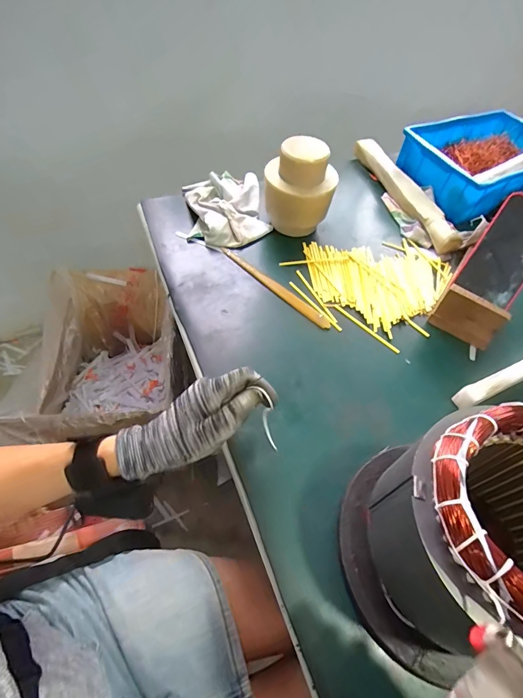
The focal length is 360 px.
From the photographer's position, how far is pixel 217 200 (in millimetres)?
591

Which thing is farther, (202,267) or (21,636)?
(202,267)

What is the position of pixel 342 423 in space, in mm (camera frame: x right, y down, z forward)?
(94, 87, 418)

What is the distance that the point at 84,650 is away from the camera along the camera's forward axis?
34.1cm

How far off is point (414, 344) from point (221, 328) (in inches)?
10.29

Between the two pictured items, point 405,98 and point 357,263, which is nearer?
point 357,263

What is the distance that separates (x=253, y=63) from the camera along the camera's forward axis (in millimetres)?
1172

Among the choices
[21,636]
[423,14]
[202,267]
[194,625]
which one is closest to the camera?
[21,636]

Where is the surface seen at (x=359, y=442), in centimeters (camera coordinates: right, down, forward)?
(11.0, 10.5, 40.2)

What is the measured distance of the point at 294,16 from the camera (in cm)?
106.6

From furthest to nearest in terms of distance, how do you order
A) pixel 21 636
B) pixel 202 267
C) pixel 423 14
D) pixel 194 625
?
1. pixel 423 14
2. pixel 202 267
3. pixel 194 625
4. pixel 21 636

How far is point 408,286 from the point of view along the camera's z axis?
533 millimetres

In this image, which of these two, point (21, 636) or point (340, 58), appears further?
point (340, 58)

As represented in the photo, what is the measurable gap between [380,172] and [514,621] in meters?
0.72

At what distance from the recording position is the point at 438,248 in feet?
1.92

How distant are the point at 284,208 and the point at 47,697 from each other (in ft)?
1.95

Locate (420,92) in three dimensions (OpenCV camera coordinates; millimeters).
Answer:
(645, -1036, 1448)

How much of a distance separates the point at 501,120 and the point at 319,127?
1.00 metres

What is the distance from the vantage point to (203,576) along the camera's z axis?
0.47 metres

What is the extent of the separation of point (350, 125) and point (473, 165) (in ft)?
3.46

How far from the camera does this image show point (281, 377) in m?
0.44

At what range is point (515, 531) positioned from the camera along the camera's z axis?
313 mm

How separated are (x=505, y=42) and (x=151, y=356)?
1.73m
